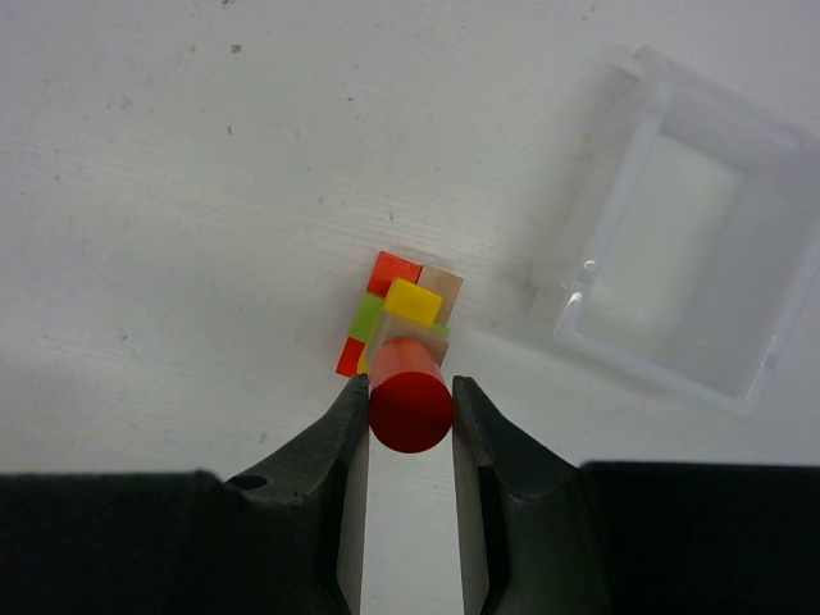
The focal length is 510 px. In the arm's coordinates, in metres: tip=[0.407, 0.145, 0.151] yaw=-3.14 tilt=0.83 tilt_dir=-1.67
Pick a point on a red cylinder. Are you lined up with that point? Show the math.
Red cylinder: at (410, 410)
Going straight down, the gripper lands at: (415, 376)
Error right in the image: about -0.003 m
Error up in the image: about -0.007 m
Image right, in the arm's axes = (cos(yaw), sin(yaw)) = (cos(-3.14), sin(-3.14)) = (-1.000, -0.002)
Image up, in the arm's axes = (-sin(yaw), cos(yaw)) = (0.002, -1.000)
Move = error right * image right + error up * image up = -0.003 * (-1.000, -0.002) + (-0.007) * (0.002, -1.000) = (0.003, 0.007) m
Goal = tip + move = (0.407, 0.145) + (0.003, 0.007) = (0.410, 0.152) m
Distance to move = sqrt(0.003^2 + 0.007^2) = 0.008 m
Lined up (within 0.02 m)? 0.008 < 0.02, so yes
